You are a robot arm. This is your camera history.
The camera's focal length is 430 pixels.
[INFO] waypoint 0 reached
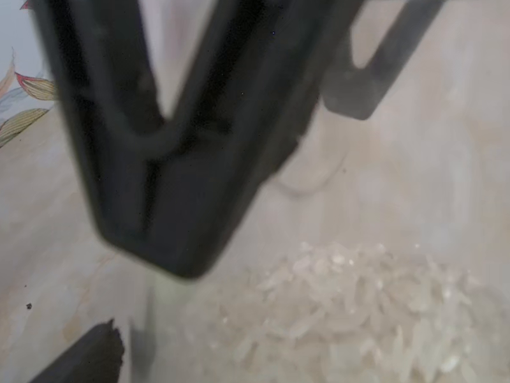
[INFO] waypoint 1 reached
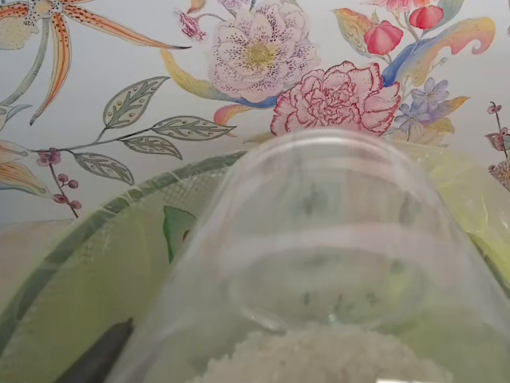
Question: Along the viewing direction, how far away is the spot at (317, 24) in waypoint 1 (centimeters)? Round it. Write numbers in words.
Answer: Forty-three centimetres.

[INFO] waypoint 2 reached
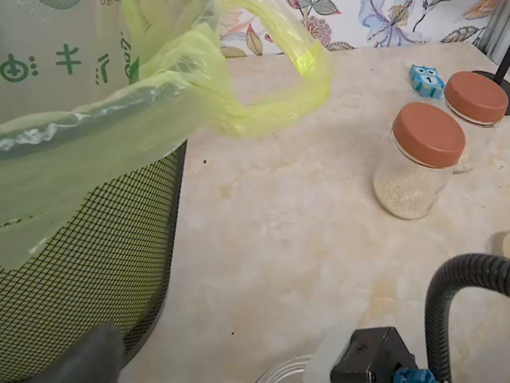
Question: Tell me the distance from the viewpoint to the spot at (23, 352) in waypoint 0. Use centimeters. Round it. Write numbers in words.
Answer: Thirty-eight centimetres.

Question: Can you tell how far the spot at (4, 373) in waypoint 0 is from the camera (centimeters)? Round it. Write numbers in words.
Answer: Thirty-eight centimetres.

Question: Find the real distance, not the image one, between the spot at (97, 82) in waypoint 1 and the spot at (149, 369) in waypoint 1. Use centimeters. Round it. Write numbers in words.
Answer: Forty-five centimetres.

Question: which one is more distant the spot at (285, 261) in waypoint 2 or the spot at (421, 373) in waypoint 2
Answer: The spot at (285, 261) in waypoint 2.

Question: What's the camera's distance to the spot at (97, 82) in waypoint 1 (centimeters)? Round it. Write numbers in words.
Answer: Forty-seven centimetres.

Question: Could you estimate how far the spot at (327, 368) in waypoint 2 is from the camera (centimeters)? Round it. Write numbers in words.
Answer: Twenty-two centimetres.

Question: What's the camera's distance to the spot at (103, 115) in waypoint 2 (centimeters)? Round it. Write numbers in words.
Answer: Nineteen centimetres.

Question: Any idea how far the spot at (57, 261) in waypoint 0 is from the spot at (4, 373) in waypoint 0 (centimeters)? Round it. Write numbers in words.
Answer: Eight centimetres.

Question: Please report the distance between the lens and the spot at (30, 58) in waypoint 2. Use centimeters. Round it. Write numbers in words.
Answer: Thirty-five centimetres.

